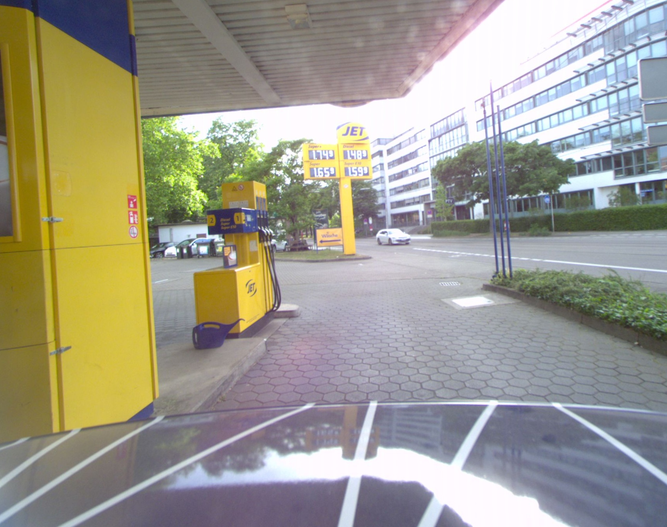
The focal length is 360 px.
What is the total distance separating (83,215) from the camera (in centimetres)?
244

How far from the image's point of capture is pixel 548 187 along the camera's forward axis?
2675 cm

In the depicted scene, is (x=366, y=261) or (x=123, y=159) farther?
(x=366, y=261)

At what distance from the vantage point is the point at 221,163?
58.0m

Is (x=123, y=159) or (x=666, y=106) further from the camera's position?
(x=666, y=106)

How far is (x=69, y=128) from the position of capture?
7.65 feet

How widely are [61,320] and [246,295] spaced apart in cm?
298

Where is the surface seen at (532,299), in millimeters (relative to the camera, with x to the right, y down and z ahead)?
(3671, 659, 6206)

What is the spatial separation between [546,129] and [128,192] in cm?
4702

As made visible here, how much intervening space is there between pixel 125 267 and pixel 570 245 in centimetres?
2213

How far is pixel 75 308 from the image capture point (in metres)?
2.40

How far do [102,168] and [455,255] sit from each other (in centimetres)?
1860

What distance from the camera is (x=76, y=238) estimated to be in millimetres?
2409

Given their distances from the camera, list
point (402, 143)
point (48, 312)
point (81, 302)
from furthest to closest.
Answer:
point (402, 143)
point (81, 302)
point (48, 312)

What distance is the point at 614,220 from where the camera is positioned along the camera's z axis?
24.8 metres

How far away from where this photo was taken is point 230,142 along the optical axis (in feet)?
198

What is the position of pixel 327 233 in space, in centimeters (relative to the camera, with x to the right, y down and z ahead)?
(-21, -206, 2358)

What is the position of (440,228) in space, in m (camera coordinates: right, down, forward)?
(15.48, -4.95, 48.51)

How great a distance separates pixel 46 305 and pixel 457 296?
763 cm

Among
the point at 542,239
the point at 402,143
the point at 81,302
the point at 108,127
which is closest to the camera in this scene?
the point at 81,302

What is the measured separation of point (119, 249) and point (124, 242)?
172mm

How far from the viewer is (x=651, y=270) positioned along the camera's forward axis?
31.8 ft
